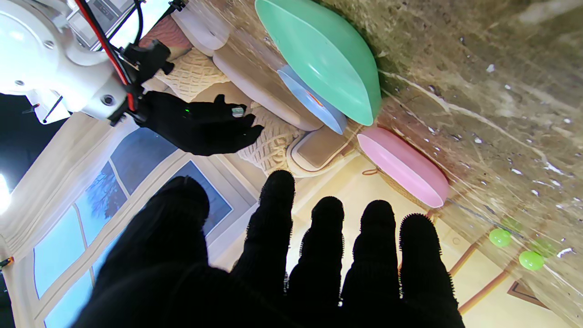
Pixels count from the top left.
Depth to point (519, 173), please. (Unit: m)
0.160

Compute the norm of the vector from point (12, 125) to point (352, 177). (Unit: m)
3.294

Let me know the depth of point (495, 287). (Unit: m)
0.490

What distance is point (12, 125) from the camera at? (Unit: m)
2.303

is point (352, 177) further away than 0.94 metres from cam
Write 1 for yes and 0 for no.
0

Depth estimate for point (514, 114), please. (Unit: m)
0.124

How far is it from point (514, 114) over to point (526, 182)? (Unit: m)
0.068

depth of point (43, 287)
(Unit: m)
0.727

